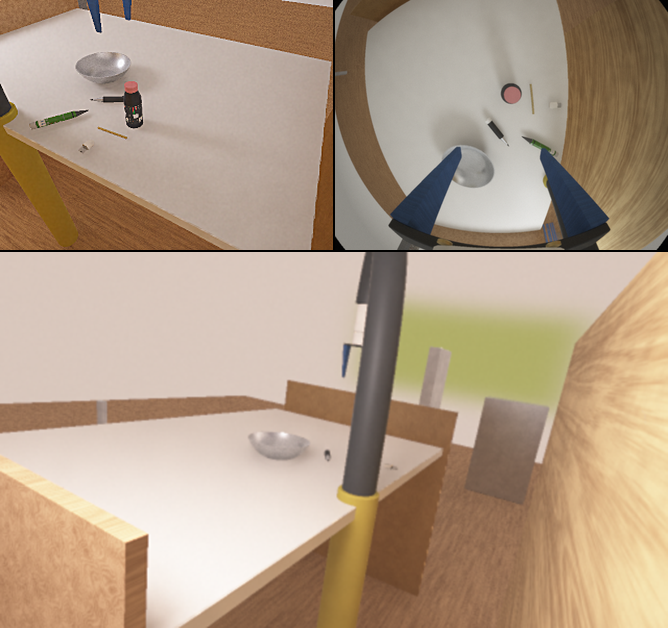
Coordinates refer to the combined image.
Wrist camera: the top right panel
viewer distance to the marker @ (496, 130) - 34.4 centimeters
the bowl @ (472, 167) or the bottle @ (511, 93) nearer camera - the bottle
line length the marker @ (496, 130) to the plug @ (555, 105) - 17.8 centimeters
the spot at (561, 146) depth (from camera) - 37.6 centimeters
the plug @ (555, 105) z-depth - 32.0 centimeters
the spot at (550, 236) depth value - 144.4 centimeters
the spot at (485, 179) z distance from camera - 38.4 centimeters
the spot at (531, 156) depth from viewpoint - 38.9 centimeters
